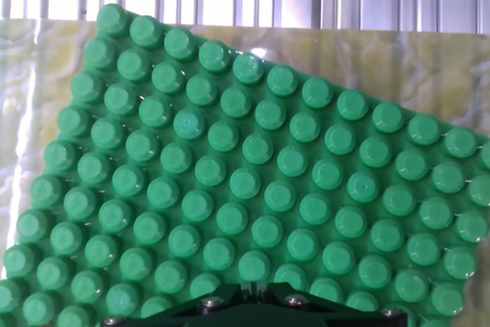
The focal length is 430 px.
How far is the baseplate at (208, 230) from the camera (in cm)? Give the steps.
True size ≈ 36.6 cm
Edges: (44, 173), (453, 317)
Size in pixels = sqrt((453 - 44)^2 + (317 - 173)^2) = 434 px
Distance from the camera = focal length * true size / size in pixels = 430 * 36.6 / 434 = 36.3 cm
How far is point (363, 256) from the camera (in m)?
0.368
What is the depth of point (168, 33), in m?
0.378
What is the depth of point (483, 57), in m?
0.436
